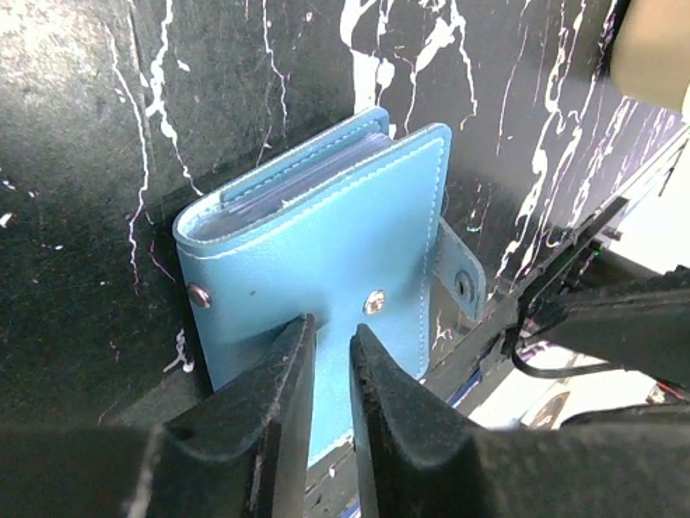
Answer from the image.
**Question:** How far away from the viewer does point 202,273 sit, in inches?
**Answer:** 4.4 inches.

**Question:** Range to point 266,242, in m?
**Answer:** 0.115 metres.

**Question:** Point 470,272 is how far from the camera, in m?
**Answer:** 0.167 metres.

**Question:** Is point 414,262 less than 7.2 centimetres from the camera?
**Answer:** No.

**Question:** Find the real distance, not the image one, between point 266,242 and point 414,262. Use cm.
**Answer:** 6.5 centimetres.

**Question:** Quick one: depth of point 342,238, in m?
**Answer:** 0.134 metres.

